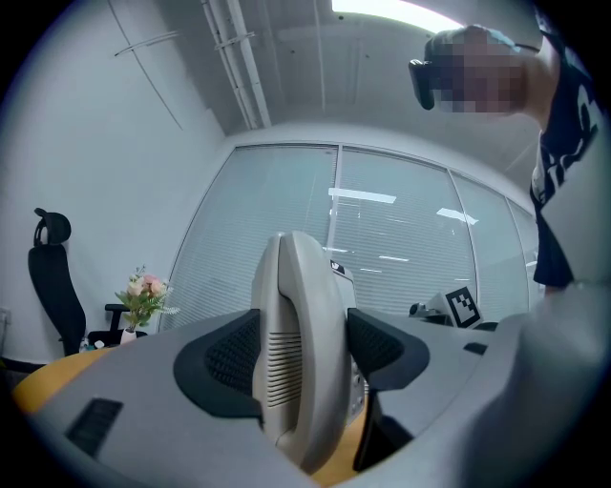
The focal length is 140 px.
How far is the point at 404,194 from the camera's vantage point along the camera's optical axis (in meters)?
0.953

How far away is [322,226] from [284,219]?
0.260m

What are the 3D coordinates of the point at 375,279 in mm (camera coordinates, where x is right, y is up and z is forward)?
(395, -212, 753)

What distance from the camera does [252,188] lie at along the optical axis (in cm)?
109.4

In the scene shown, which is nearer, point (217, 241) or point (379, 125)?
point (217, 241)

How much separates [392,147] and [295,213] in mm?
1240

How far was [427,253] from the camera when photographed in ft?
2.549

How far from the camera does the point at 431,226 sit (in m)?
0.841

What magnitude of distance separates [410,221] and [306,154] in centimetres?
102.6

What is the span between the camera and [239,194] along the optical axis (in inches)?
42.58

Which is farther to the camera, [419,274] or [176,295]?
[176,295]

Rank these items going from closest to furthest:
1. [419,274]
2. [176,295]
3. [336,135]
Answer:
[419,274] < [176,295] < [336,135]

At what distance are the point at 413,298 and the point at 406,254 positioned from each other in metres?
0.275

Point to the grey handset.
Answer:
[296,353]

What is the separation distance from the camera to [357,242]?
0.844 metres

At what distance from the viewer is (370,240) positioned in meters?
0.842

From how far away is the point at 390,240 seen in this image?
0.831 meters

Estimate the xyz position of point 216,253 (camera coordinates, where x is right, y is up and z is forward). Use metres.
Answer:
(-0.622, -0.076, 0.910)
